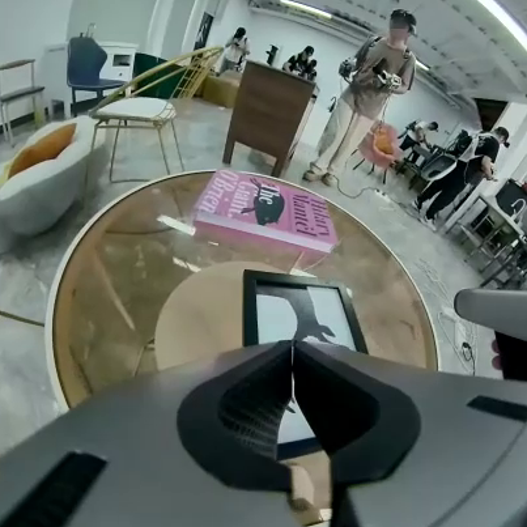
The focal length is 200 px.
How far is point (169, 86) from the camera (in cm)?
224.6
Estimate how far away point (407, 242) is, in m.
1.653
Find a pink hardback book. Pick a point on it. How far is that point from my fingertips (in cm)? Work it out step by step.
Where the fingertips would meet: at (301, 336), depth ≈ 11.0 cm
Pink hardback book: at (266, 213), depth ≈ 32.5 cm
Forward = object depth − fingertip depth = 32.5 − 11.0 = 21.5 cm
Right of the fingertips ≈ -4.4 cm
Down from the fingertips ≈ -10.6 cm
Straight-line distance = √(forward² + right² + down²) = √(21.5² + (-4.4)² + (-10.6)²) = 24.4 cm
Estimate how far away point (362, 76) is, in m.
1.214
